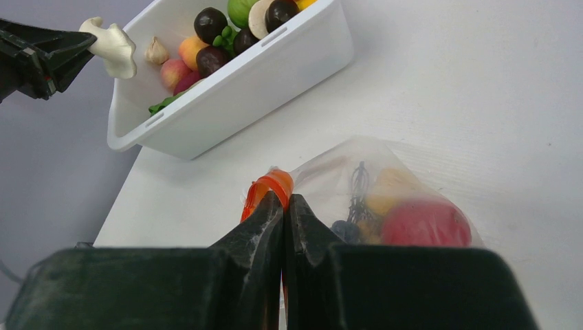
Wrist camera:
Measured from the camera, the spot at 298,89 is 476 millimeters away.
The nearer to the camera, of the spot at 196,192 and the spot at 455,223, is the spot at 455,223.
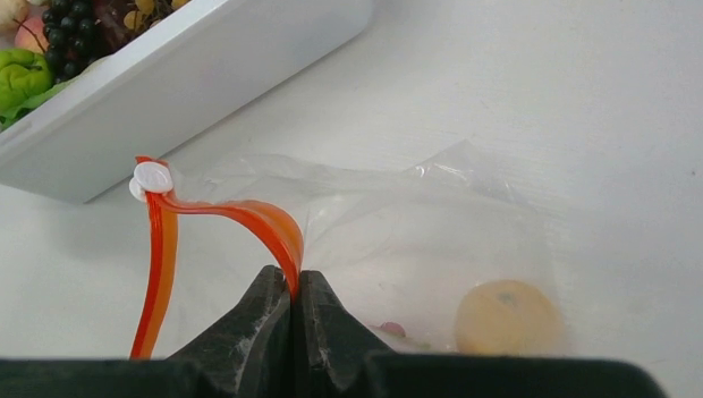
Measured from the camera, the spot at 121,69 is 336 millimeters away.
The nearer to the camera, of the spot at 314,137 and the spot at 434,226, is the spot at 434,226.
